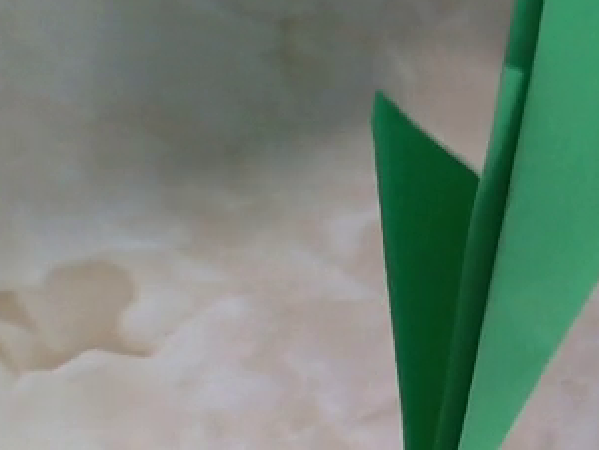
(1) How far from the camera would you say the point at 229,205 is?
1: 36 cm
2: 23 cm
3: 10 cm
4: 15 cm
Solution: 2: 23 cm
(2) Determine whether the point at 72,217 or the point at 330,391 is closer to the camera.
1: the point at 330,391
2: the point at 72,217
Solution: 2: the point at 72,217
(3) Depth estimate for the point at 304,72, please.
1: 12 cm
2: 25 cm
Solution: 2: 25 cm
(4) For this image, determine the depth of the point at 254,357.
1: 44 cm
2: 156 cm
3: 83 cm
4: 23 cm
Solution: 4: 23 cm
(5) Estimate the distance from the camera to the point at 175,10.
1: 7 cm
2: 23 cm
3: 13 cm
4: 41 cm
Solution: 2: 23 cm
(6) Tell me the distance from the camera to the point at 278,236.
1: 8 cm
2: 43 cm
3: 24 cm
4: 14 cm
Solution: 3: 24 cm
